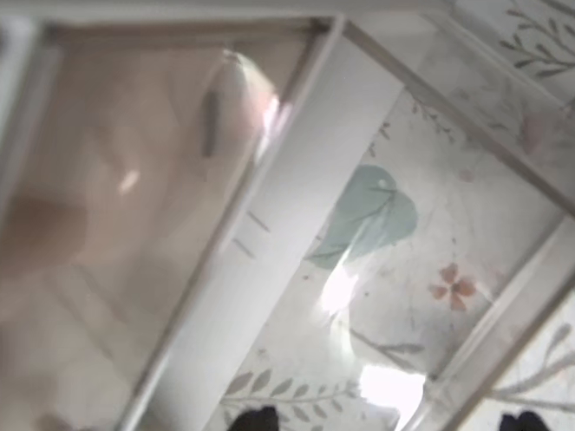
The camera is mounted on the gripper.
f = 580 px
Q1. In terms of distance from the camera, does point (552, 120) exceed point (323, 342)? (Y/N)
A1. N.

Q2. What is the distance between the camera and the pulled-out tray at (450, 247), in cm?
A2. Depth: 13.5 cm.

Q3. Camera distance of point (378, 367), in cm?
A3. I'd say 15.6 cm.

